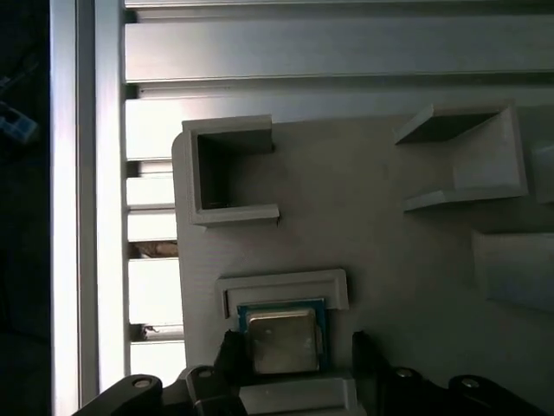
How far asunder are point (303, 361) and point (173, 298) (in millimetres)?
68

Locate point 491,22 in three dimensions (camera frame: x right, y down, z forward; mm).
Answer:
(113, -100, 178)

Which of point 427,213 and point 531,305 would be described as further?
point 427,213

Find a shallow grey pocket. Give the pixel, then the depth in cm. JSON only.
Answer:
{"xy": [281, 290], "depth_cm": 15.1}

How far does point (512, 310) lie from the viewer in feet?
0.53

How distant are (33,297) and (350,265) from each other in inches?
42.39

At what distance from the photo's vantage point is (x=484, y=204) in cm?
16.5

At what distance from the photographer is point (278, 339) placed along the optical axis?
5.74 inches

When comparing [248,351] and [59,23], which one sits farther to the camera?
[59,23]

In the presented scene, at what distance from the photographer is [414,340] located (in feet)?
0.53

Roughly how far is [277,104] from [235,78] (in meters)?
0.03

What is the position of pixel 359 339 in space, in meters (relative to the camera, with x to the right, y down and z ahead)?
(0.036, 0.055, 0.148)

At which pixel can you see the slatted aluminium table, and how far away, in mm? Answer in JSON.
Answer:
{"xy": [303, 44], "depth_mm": 175}

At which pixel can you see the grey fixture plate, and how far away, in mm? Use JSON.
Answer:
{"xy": [389, 243], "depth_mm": 162}

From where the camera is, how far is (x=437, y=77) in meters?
0.18

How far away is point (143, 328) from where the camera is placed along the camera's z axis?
16.6cm

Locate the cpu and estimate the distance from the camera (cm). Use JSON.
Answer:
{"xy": [279, 341], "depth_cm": 14.6}

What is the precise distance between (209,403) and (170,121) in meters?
0.13

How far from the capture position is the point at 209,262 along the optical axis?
159 millimetres

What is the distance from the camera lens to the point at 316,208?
0.531ft
